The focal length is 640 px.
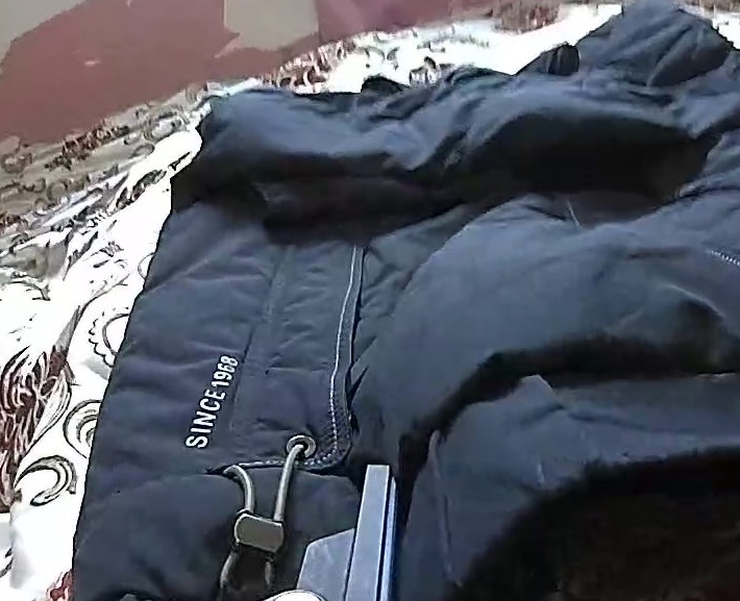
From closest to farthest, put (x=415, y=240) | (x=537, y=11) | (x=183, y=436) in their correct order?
(x=183, y=436) → (x=415, y=240) → (x=537, y=11)

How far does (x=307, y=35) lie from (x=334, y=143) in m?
1.139

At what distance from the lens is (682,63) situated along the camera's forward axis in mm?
466

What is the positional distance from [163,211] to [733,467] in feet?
1.451

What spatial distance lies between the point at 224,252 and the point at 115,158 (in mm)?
875

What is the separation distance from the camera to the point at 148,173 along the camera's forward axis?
72.6cm

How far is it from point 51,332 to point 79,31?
1.237 m

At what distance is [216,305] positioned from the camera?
0.301 meters

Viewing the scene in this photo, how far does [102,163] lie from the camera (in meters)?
1.090

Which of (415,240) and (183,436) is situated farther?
(415,240)

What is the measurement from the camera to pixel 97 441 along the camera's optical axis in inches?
9.71

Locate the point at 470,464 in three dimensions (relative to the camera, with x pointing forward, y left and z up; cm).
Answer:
(10.8, -1.7, -2.8)

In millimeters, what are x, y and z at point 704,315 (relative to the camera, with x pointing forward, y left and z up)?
(126, -72, -3)

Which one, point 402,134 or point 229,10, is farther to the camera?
point 229,10

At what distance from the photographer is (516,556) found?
0.296 ft

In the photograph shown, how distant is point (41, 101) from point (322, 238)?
1.358 metres

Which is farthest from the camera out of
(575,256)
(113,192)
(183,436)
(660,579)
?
(113,192)

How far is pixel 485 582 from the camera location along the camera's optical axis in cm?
8.8

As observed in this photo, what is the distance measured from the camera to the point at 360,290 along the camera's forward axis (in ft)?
0.999

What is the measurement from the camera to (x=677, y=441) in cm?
10.0

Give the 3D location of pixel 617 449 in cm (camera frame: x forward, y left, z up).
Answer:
(9.9, -4.1, -2.5)

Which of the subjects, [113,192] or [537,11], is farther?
[537,11]

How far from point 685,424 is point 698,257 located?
0.056 m
